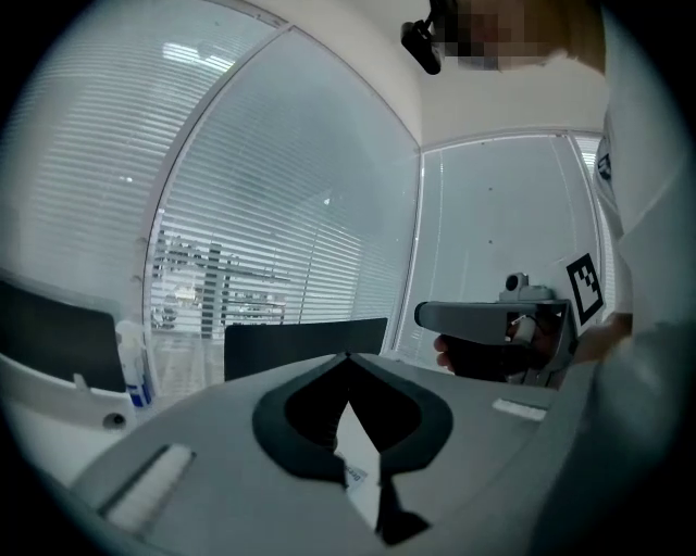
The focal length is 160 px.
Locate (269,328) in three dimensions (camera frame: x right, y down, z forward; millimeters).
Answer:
(-239, 159, 453)

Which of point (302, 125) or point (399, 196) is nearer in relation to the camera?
point (302, 125)

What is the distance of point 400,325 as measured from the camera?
39.91 inches

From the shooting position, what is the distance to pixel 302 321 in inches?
22.56

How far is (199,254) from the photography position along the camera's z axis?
330mm

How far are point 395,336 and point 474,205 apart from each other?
37.71 inches

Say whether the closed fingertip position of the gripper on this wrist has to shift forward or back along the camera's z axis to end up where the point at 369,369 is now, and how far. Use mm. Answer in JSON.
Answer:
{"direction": "back", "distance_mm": 27}

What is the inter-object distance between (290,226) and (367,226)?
36.5 cm

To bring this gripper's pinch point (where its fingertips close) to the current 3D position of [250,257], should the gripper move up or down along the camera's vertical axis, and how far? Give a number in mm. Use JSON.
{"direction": "up", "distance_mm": 105}

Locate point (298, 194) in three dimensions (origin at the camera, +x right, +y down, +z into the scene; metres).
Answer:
(-0.163, -0.265, 0.491)

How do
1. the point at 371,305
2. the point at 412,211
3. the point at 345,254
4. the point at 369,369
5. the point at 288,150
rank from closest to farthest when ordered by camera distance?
the point at 369,369
the point at 288,150
the point at 345,254
the point at 371,305
the point at 412,211

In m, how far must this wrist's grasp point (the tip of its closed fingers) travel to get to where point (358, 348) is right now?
0.706

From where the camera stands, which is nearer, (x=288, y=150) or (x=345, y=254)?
(x=288, y=150)

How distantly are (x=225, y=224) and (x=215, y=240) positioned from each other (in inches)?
1.97

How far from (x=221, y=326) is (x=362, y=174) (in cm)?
78.7

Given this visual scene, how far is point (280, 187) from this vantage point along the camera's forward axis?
1.463 ft

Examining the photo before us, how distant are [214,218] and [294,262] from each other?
0.266 metres

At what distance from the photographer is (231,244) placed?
385mm

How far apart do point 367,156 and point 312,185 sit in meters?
0.356

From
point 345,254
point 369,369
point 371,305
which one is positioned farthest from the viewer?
point 371,305

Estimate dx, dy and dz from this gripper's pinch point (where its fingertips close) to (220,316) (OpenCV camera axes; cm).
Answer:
(-36.7, 6.1, 27.5)

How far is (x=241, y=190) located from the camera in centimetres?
37.5

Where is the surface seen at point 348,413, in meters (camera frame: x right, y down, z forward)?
(0.000, 0.450, 0.444)

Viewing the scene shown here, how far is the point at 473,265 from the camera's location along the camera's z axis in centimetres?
78.8

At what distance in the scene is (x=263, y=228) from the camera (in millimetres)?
439

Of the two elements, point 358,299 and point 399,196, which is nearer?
point 358,299

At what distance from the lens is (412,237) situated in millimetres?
1043
